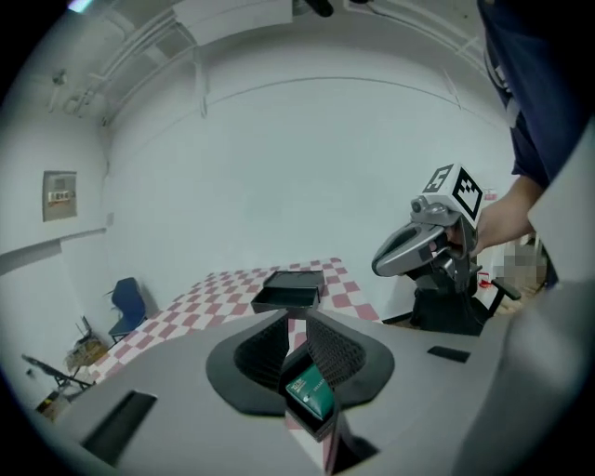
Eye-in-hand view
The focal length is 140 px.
Please identify which of the point at (x=227, y=191) and the point at (x=412, y=323) is nearest the camera.

the point at (x=412, y=323)

Please tell me the depth of the point at (x=297, y=203) as seen from the camera.

91.6 cm

From this vantage point, how far off is the point at (x=286, y=275)?

66.5 cm

How far off is the point at (x=301, y=214) from whoever took this picture?

93.0 cm

quick q: the point at (x=297, y=249) under 200 cm from the cam? Yes or no?

yes

Quick sanity check: the point at (x=249, y=179) more than 190 cm out from the camera? Yes or no?

no

If I drew a straight line from the point at (x=412, y=323) to the point at (x=301, y=214), how long would it be?

97.7 cm

Please compute the straight-line distance between the point at (x=227, y=191) and the point at (x=297, y=203).

51.5 cm

